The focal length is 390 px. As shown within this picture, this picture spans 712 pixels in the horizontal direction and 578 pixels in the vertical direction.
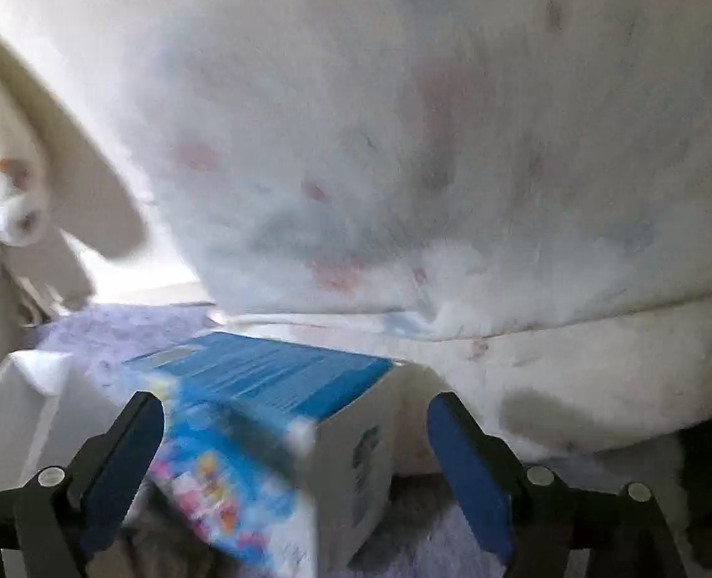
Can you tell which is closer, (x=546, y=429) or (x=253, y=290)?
(x=546, y=429)

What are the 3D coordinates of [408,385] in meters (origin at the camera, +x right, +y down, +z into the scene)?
(0.024, 0.043, 0.169)

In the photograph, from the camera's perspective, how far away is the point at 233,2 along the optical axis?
12.0 centimetres

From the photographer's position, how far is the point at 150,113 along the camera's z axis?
6.03 inches

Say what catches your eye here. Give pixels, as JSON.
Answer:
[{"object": "blue cartoon box", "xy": [275, 448]}]

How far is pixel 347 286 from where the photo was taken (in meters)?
0.162

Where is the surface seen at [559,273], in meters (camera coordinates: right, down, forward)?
(0.078, -0.006, 0.134)

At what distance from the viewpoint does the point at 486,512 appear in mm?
74

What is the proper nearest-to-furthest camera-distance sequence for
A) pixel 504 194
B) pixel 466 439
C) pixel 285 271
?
pixel 466 439, pixel 504 194, pixel 285 271

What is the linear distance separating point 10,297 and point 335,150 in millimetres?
723

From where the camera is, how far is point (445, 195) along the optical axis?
0.129 metres

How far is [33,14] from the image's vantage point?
0.212 m

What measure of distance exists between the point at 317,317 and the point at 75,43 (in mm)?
342

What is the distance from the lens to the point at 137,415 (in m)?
0.086

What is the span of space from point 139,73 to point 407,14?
14.1 centimetres

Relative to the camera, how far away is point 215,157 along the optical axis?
14.7cm

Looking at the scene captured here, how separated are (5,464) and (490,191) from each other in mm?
330

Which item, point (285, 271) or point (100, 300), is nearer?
point (285, 271)
